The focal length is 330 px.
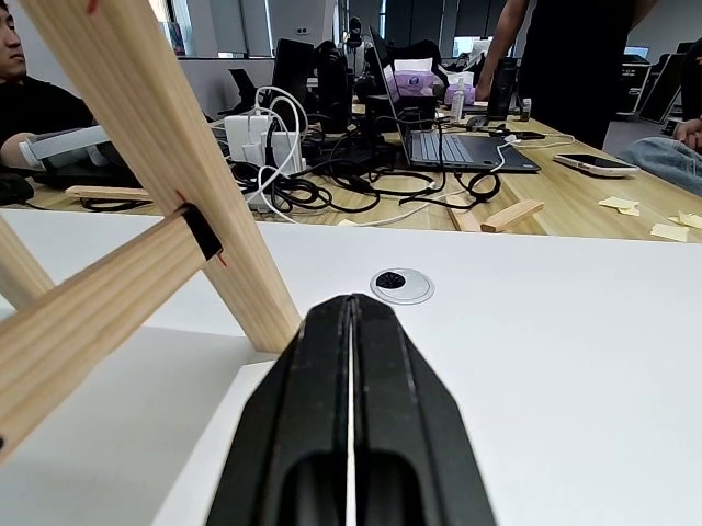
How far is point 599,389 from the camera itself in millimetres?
209

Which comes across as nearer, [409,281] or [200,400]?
[200,400]

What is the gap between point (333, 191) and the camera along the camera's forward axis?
545 millimetres

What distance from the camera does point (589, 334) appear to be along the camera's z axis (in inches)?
9.80

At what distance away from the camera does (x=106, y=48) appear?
0.365ft

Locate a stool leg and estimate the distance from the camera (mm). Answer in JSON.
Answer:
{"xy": [166, 166], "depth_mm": 140}

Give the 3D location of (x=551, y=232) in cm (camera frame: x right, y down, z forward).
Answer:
(24.8, -6.1, 41.3)

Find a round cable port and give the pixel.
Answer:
(403, 285)

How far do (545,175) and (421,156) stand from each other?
0.749 ft

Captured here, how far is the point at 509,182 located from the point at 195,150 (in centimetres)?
56.5

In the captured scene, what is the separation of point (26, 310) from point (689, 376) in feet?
1.131

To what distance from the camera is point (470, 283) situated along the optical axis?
305 mm

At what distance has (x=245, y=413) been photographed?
2.41 inches

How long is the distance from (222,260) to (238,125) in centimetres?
44.5

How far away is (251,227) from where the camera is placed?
0.170 m

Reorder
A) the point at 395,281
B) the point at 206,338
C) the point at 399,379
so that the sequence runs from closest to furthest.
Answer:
the point at 399,379 → the point at 206,338 → the point at 395,281

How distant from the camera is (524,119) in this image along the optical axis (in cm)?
112.8

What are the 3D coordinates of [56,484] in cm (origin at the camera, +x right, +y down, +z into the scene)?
(-14.4, 10.0, 16.0)
